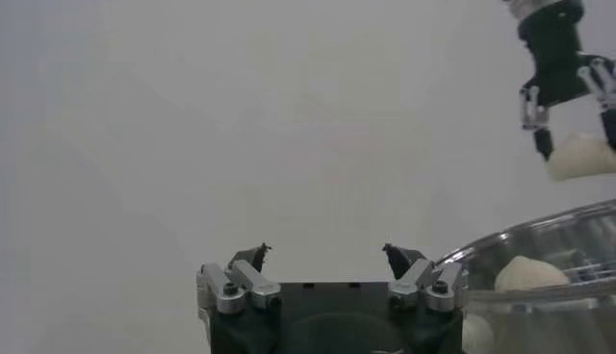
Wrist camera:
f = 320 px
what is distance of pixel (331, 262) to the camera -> It's 61.0 cm away.
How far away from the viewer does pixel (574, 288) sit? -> About 21.4 cm from the camera.
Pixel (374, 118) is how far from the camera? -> Around 64.7 cm.
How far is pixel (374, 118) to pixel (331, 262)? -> Around 29.9 cm.
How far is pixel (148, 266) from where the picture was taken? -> It's about 57.2 cm away.
